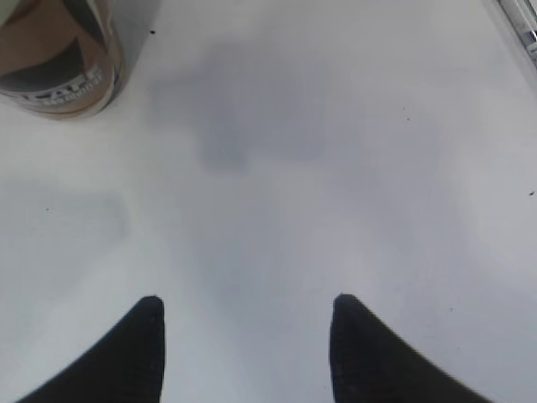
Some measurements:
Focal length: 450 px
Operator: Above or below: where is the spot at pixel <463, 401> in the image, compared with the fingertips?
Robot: In the image, the spot at pixel <463, 401> is below the fingertips.
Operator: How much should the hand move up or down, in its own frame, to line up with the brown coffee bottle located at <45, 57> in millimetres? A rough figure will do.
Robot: Move 65 millimeters up.
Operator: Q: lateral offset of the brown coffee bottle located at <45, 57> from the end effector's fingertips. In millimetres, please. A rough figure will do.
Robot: Approximately 65 millimeters to the left.
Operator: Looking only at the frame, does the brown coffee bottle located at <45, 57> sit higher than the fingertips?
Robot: Yes.
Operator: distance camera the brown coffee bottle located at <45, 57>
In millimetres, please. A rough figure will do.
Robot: Around 147 millimeters.
